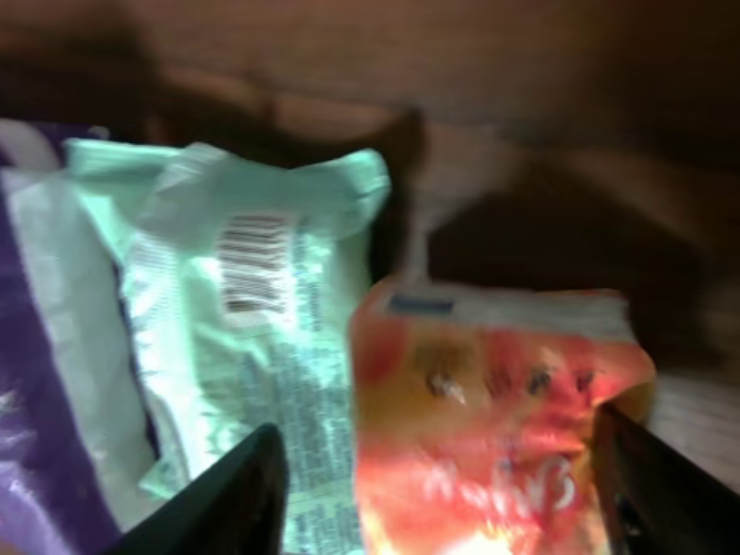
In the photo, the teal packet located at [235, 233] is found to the left of the gripper.
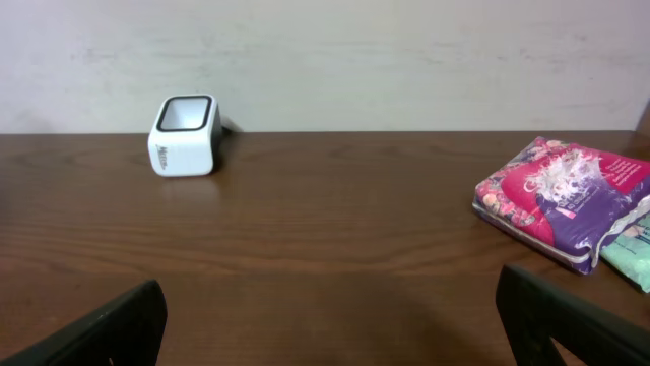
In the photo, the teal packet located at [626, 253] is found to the right of the gripper.
